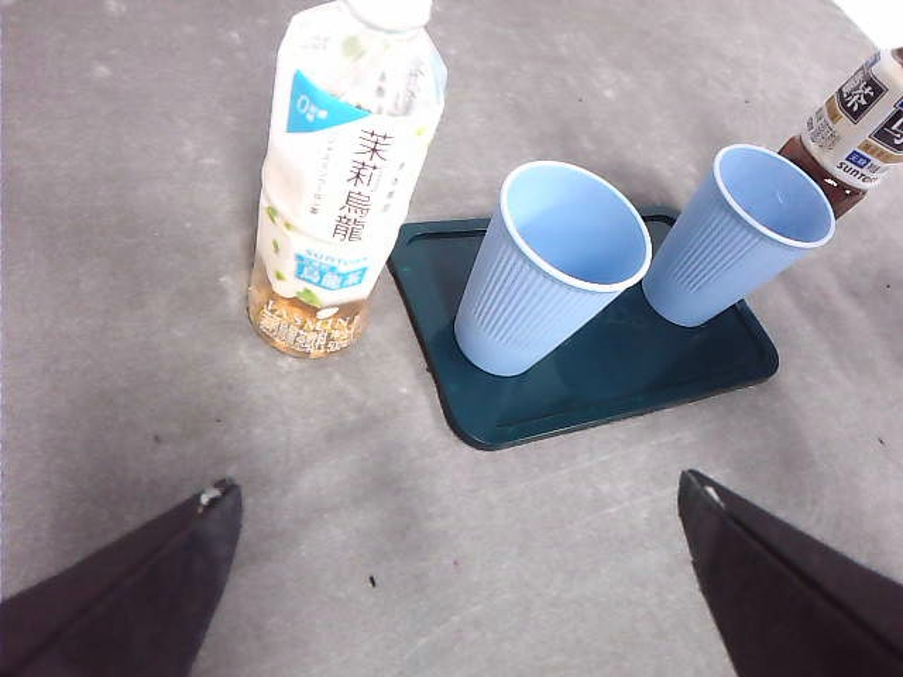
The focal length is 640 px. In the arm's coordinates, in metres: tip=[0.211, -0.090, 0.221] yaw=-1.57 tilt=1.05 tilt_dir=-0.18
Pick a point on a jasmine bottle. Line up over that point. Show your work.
Jasmine bottle: at (339, 184)
Spot straight below the gripper: below the picture
Gap right in the picture ~ -0.034 m
Gap up in the picture ~ 0.149 m
Picture right, in the arm's axes = (cos(yaw), sin(yaw)) = (cos(-1.57), sin(-1.57)) = (0.001, -1.000)
Picture up, in the arm's axes = (-sin(yaw), cos(yaw)) = (1.000, 0.001)
Move = gap right * picture right + gap up * picture up = -0.034 * (0.001, -1.000) + 0.149 * (1.000, 0.001) = (0.149, 0.034) m
Target = tip + move = (0.211, -0.090) + (0.149, 0.034) = (0.360, -0.056) m
Distance to move = sqrt(0.149**2 + 0.034**2) = 0.153 m
Lined up to begin with (within 0.02 m)? 0.153 >= 0.02, so no
